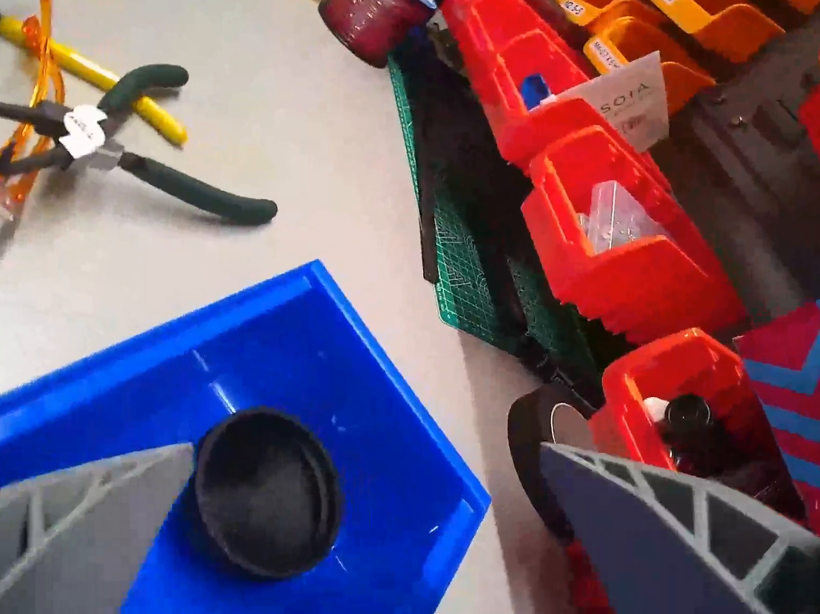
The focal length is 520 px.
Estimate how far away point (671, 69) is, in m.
0.415
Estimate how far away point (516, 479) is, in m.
0.331
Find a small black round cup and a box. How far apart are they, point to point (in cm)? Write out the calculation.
Small black round cup: at (266, 500), depth ≈ 17.4 cm
Box: at (139, 370), depth ≈ 12.2 cm
Offset in the image plane ≈ 5.4 cm
Depth offset = 17.4 - 12.2 = 5.2 cm
Straight-line distance = √(offset in the image plane² + depth offset²) = √(5.4² + 5.2²) = 7.5 cm
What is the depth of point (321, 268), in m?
0.180
